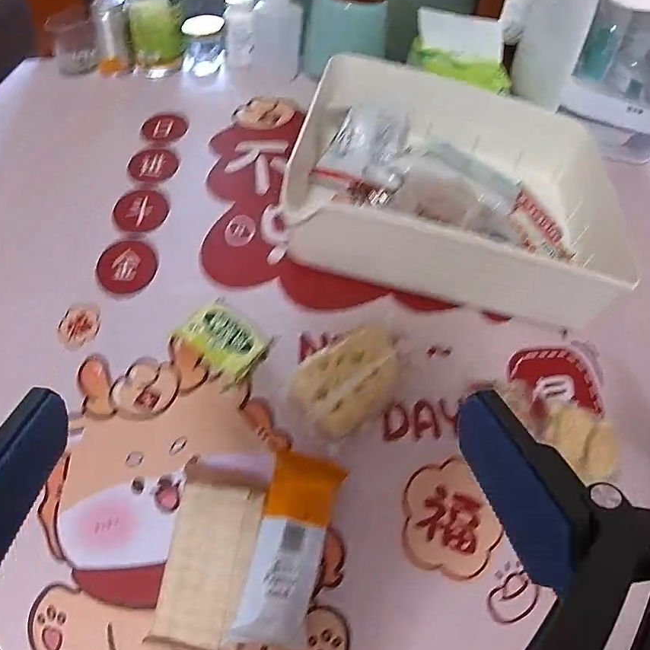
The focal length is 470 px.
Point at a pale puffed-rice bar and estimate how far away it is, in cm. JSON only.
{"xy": [345, 381], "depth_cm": 30.3}
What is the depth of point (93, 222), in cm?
42.5
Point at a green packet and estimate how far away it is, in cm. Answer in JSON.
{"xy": [221, 339], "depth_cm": 33.4}
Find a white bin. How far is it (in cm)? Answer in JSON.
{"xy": [459, 271], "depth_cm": 34.0}
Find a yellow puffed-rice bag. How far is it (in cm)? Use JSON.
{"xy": [577, 438], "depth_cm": 26.5}
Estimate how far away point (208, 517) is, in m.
0.26
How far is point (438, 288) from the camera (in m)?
0.36
